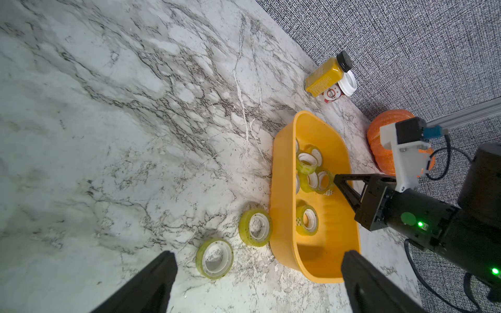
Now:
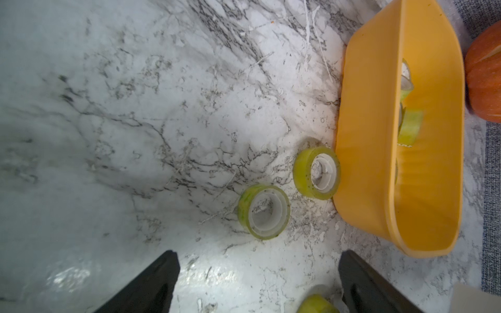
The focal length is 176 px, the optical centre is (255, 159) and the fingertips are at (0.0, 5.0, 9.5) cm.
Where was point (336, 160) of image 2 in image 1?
[268, 217]
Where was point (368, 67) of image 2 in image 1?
[283, 156]
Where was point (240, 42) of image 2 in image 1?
[201, 147]
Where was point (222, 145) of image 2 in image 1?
[187, 212]
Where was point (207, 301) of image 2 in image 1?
out of view
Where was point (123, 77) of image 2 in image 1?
[125, 176]
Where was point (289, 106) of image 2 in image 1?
[235, 181]
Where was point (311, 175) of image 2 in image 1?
[252, 228]
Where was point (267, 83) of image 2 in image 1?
[219, 169]
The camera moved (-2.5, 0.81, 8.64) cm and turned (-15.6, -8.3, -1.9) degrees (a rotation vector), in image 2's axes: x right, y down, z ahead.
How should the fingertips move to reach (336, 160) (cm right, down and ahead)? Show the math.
Match in image 1: (268, 217)
Lens distortion: small
Corrected for the turn = (268, 217) rotated by (15.6, 8.3, 1.9) degrees = (292, 168)
Parallax in x = 292 - 336 = -44 px
Pixels from centre = 292 - 255 = 37 px
Depth = (focal length × move right - pixels from centre × move ahead) / parallax = (176 × (-2.5) - 37 × 8.64) / (-44) = (-440 - 319.68) / (-44) = -759.68 / (-44) = 17.3 cm
Right of the camera = (x - centre x) × depth / focal length = (336 - 255) × 17.3 / 176 = 8.0 cm
Down from the camera = (y - centre y) × depth / focal length = (160 - 159) × 17.3 / 176 = 0.1 cm
Offset = (right, down, depth) - fingertips = (8.0, 0.1, 17.3) - (0.0, 5.0, 9.5) = (8.0, -4.9, 7.8) cm
Is that point where the fingertips would close? no
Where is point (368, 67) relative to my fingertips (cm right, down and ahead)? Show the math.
Match in image 1: (283, 156)
Lens distortion: small
Corrected for the turn = (283, 156) rotated by (15.6, 8.3, 1.9) degrees = (313, 107)
Parallax in x = 313 - 368 = -55 px
Pixels from centre = 313 - 255 = 58 px
Depth = (focal length × move right - pixels from centre × move ahead) / parallax = (176 × (-2.5) - 58 × 8.64) / (-55) = (-440 - 501.12) / (-55) = -941.12 / (-55) = 17.1 cm
Right of the camera ≈ 11.0 cm
Down from the camera ≈ -8.4 cm
Offset = (right, down, depth) - fingertips = (11.0, -8.4, 17.1) - (0.0, 5.0, 9.5) = (11.0, -13.4, 7.6) cm
Is that point where the fingertips would close? no
